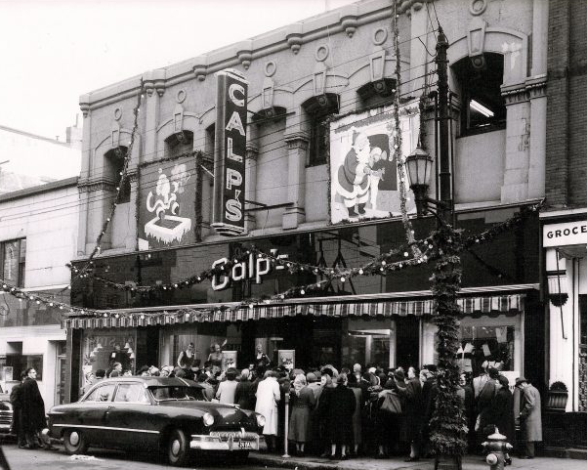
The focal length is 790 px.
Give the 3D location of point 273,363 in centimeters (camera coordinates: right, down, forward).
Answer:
(-51, 332, 2059)

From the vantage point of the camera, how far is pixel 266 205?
21.4 metres

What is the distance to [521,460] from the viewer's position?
577 inches

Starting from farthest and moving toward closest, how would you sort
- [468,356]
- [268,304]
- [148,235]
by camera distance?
1. [148,235]
2. [268,304]
3. [468,356]

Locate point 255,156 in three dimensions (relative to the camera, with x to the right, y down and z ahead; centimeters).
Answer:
(-106, -218, 2213)

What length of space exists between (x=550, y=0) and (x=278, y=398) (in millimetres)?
9783

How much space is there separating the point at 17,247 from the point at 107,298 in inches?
217

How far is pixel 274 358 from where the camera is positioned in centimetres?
2074

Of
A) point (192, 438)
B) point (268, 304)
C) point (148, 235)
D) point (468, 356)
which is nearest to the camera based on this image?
point (192, 438)

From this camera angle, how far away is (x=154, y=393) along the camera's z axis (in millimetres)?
15051

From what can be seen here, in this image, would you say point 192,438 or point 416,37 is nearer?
point 192,438

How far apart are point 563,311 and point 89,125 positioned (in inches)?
696

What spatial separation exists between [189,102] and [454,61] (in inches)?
354

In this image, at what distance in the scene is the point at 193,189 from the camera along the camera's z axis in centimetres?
2311

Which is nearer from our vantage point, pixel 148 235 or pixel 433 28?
pixel 433 28

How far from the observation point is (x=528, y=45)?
16.8 m

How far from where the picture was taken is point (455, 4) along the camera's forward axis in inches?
716

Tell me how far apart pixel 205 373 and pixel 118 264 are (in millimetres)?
7405

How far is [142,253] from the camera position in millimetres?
24502

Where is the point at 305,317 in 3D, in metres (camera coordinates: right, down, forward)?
(0.30, 2.10, 20.26)

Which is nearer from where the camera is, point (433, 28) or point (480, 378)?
point (480, 378)

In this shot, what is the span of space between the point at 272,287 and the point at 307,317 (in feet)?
4.22

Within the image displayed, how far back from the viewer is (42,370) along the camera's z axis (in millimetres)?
27137
